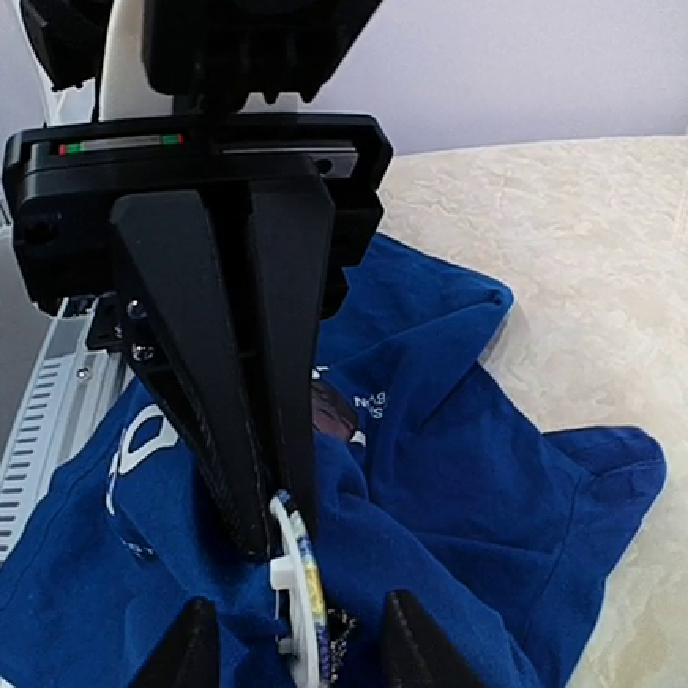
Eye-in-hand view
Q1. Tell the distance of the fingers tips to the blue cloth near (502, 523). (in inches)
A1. 7.4

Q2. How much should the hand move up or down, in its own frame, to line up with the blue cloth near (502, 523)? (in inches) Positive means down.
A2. 3.9

